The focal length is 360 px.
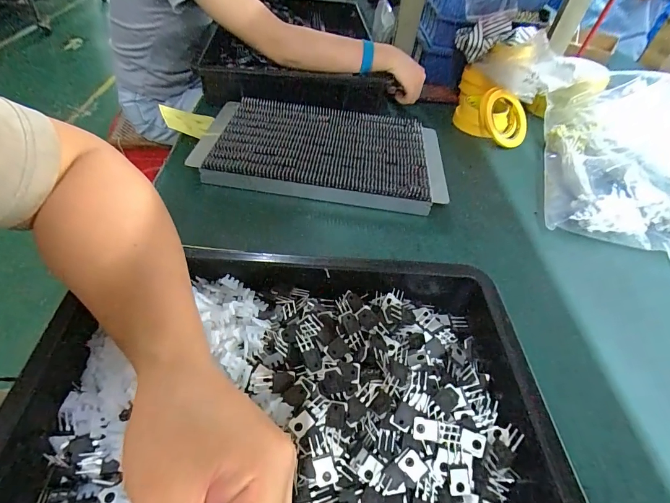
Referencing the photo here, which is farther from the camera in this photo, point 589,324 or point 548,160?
point 548,160

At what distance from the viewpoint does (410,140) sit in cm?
61.0

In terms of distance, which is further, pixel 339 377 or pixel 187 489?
pixel 339 377

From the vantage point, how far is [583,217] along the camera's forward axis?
525 millimetres

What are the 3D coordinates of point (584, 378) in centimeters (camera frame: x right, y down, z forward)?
(25.1, 12.9, 37.3)

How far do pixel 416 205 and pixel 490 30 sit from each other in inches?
20.01

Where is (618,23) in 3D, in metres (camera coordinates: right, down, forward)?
(1.213, -0.980, 1.595)

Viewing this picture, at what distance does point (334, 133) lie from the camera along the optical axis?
591 mm

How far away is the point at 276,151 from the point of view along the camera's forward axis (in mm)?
533

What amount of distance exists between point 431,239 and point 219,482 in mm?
420

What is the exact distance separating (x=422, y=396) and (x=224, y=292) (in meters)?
0.19

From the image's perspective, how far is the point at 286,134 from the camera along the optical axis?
1.872ft

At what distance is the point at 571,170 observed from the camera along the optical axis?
24.02 inches

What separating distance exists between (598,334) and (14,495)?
54.9cm

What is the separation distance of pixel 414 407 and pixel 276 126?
18.55 inches

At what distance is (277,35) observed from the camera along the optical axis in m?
0.68

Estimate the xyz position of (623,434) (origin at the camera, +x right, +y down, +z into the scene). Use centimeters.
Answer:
(26.4, 16.9, 34.0)

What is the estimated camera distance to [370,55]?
26.82 inches

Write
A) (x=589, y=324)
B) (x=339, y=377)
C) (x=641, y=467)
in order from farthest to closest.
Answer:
(x=589, y=324) → (x=641, y=467) → (x=339, y=377)

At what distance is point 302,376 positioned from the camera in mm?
289

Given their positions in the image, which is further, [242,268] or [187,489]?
[242,268]

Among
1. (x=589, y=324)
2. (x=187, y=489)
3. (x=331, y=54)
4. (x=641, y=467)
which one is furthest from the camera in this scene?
(x=331, y=54)

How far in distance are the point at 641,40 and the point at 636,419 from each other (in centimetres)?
207.2
